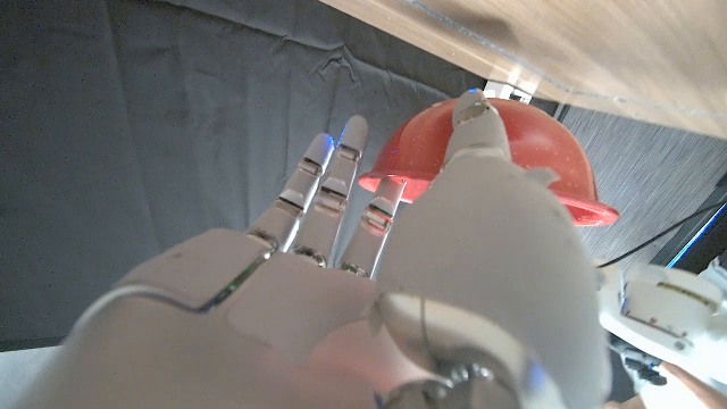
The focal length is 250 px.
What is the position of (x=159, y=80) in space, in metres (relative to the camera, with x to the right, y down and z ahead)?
(-0.387, -0.229, 0.469)

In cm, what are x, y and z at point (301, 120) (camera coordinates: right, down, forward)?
(-15.6, -20.1, 59.3)

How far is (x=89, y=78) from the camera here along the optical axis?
0.44m

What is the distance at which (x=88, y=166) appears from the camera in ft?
1.62

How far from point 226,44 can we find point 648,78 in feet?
2.17

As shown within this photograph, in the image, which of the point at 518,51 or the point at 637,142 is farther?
the point at 637,142

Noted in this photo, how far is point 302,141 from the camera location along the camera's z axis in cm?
61.6

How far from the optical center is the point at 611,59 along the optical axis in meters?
0.30

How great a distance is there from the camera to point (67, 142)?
18.40 inches

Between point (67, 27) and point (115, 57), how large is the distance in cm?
5.8

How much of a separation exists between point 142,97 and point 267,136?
22.3 cm

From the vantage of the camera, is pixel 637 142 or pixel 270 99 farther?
pixel 637 142

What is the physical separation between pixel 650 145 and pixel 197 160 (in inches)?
80.14

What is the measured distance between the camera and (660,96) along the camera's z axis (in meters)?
0.38

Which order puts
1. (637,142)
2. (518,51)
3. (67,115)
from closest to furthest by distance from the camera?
1. (518,51)
2. (67,115)
3. (637,142)

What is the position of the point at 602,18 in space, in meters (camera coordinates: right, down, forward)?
(0.206, -0.158, 0.222)

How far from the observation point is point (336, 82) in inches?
22.95

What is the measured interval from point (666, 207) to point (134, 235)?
7.392ft

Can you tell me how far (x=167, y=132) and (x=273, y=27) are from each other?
28.8 cm

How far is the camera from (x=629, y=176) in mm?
1403

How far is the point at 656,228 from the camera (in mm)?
1373

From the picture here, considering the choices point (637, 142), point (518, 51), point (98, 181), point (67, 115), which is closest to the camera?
point (518, 51)

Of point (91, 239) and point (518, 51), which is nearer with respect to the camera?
point (518, 51)
